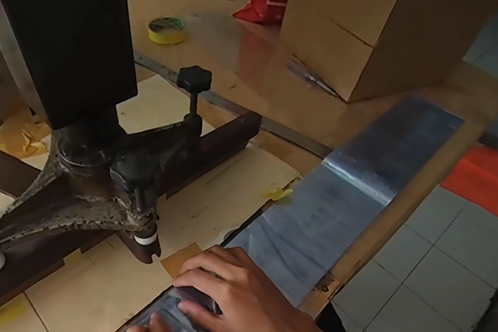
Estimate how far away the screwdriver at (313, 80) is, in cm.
62.7
